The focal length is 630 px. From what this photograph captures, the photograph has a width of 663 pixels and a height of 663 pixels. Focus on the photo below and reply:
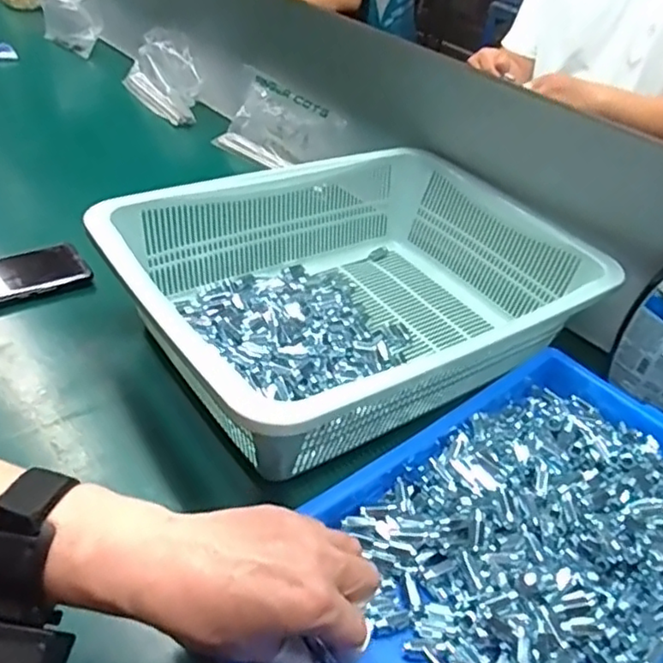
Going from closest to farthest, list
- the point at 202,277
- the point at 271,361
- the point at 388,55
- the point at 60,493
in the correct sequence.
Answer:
the point at 60,493 → the point at 271,361 → the point at 202,277 → the point at 388,55

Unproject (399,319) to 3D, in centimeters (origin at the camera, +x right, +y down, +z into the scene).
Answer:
(7.4, -1.3, 67.9)

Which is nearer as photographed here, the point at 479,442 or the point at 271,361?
the point at 479,442

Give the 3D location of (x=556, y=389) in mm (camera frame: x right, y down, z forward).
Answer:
(216, 56, 602)

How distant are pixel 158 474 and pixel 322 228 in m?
0.351

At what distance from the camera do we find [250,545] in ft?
1.098

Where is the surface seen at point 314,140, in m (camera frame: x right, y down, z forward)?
(-0.024, -0.273, 0.897)

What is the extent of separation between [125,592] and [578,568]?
1.013 feet

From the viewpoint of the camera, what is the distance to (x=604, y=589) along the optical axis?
429 mm

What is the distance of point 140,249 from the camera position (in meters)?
0.595

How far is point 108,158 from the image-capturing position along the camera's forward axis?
4.046 ft

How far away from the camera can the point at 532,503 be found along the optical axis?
0.467m

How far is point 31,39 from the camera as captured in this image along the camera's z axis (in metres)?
1.303

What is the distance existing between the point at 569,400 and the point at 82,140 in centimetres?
105.1

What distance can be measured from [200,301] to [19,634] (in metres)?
0.395

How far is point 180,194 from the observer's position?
61.1 cm

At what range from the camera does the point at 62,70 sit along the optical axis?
1250 millimetres

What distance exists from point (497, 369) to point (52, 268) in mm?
475

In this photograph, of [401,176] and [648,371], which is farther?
[401,176]

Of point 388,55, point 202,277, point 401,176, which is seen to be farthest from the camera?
point 388,55

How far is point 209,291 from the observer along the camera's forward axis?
0.665 meters

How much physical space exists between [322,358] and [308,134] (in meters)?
0.444
